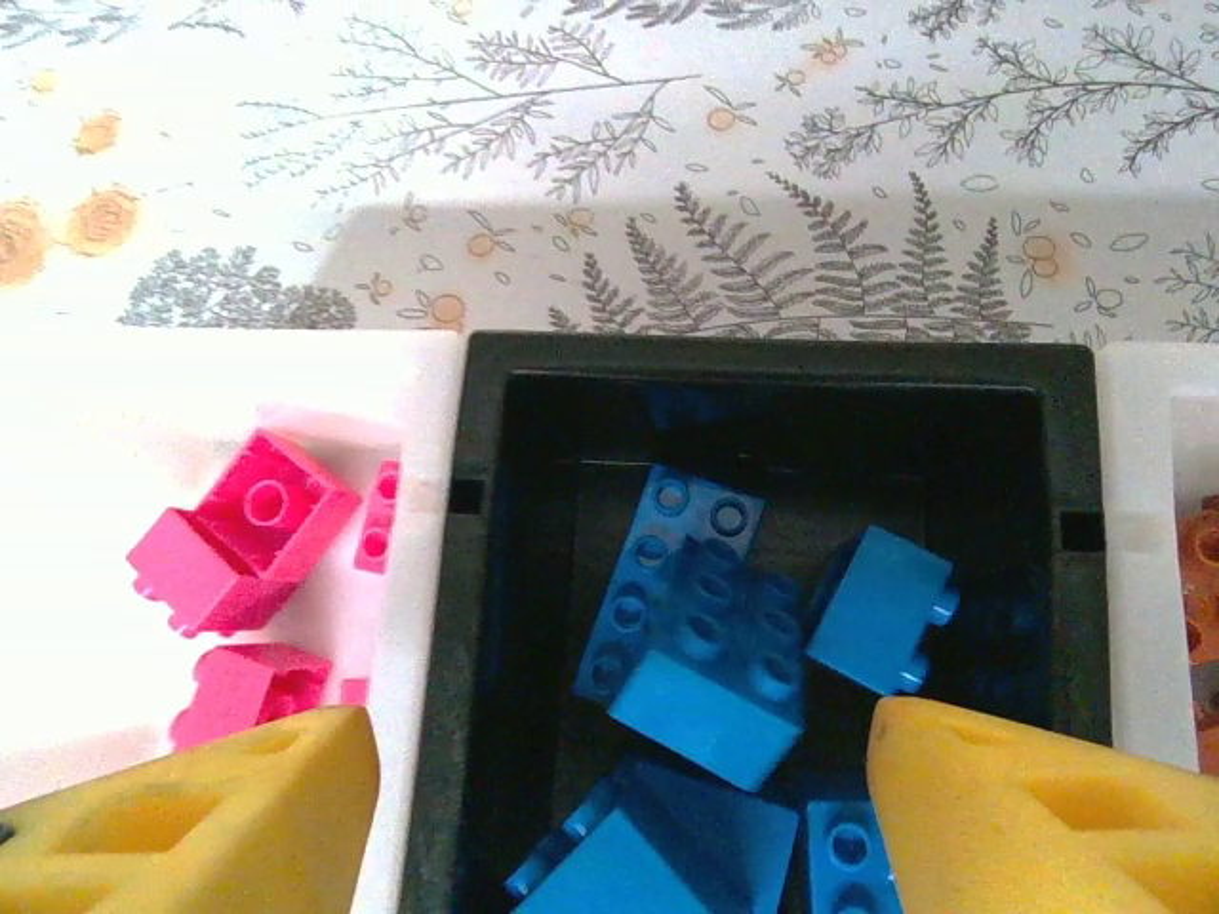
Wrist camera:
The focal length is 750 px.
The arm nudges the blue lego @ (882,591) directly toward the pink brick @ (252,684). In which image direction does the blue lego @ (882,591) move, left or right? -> Left.
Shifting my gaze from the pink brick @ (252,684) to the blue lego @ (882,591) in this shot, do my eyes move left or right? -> Right.
